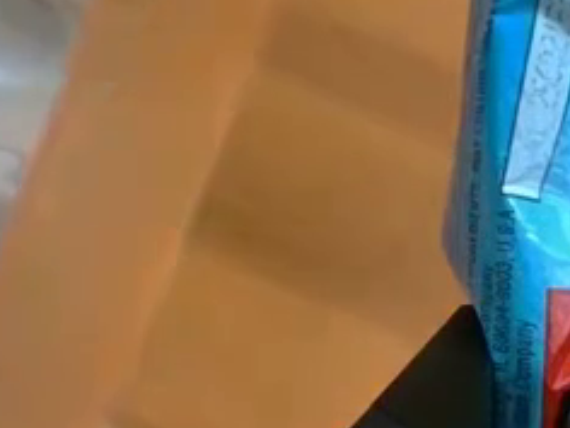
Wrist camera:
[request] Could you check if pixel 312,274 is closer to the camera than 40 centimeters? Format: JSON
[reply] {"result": true}
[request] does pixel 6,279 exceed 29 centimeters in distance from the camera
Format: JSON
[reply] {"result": false}
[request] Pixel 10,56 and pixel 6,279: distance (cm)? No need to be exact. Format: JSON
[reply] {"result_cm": 5}
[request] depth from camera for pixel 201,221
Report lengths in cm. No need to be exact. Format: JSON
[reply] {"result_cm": 18}
